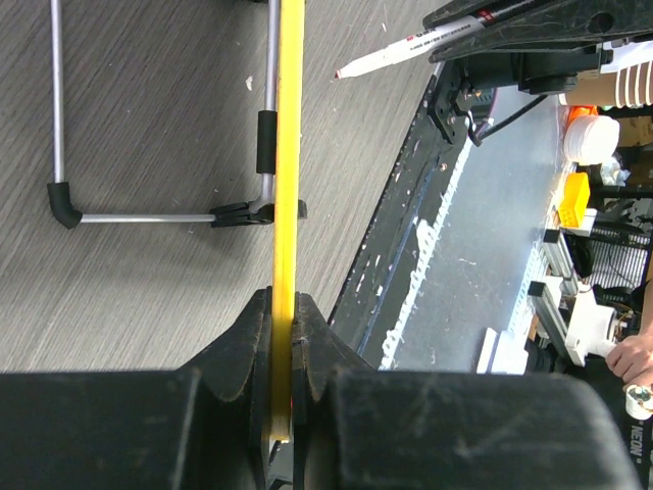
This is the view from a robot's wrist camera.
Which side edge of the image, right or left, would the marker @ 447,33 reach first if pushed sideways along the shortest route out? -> right
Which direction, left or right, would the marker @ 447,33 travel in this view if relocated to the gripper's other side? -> left
